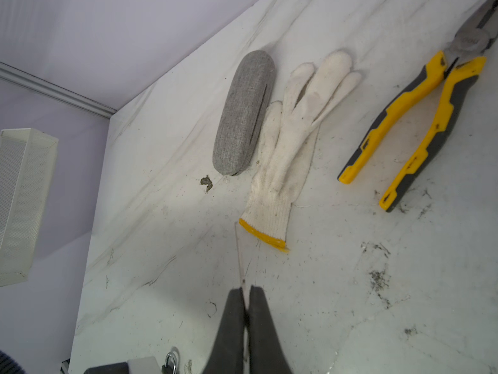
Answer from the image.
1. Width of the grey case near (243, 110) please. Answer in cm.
around 5.8 centimeters
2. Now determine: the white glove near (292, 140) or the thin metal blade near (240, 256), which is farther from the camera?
the thin metal blade
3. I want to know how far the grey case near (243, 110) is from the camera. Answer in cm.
around 27.0 centimeters
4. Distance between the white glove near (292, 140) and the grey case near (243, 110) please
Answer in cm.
around 7.8 centimeters
